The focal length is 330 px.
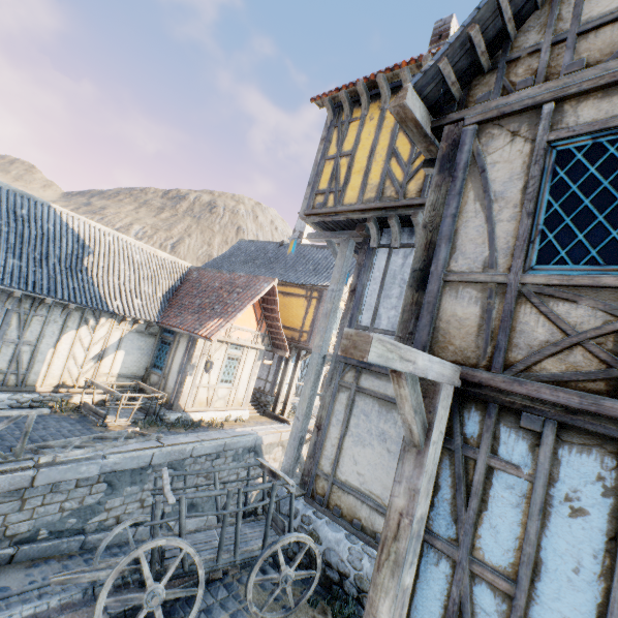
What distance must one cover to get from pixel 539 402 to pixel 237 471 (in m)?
12.3

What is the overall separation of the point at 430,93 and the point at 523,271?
2510 mm

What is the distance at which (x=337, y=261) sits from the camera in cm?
797

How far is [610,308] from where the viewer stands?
8.22 feet

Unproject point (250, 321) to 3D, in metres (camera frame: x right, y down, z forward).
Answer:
(-2.55, 0.56, 14.61)

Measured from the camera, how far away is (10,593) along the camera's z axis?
13.7 feet

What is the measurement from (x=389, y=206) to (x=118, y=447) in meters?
8.95

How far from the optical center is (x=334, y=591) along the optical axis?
5517mm

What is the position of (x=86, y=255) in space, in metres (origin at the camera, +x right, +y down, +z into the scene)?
(-8.04, -1.93, 12.15)

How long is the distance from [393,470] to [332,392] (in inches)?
74.4

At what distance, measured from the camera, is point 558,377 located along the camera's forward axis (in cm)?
261

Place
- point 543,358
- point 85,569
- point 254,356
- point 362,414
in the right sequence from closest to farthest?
point 543,358 → point 85,569 → point 362,414 → point 254,356

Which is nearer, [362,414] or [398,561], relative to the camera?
[398,561]

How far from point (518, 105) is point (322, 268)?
14645mm

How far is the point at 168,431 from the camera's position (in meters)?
11.3

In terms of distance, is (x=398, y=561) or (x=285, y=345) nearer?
(x=398, y=561)

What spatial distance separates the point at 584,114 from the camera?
118 inches

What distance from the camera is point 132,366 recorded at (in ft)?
43.1

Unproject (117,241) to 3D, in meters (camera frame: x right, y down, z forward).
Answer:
(-7.80, -2.76, 13.66)

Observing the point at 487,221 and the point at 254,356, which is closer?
the point at 487,221

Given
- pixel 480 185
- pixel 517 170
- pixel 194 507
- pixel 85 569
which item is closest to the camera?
pixel 517 170

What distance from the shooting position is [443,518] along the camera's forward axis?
311 centimetres

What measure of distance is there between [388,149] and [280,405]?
14652 millimetres
